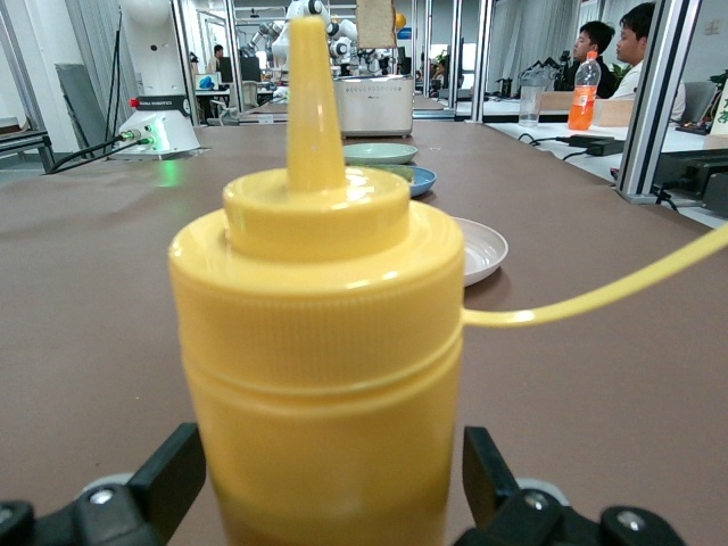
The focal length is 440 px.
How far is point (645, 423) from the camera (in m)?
0.256
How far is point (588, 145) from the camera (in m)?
1.117
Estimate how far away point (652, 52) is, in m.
0.650
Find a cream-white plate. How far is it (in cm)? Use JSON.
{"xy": [486, 247], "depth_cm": 48.5}
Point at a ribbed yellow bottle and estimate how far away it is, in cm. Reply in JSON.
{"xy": [320, 287], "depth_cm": 8.1}
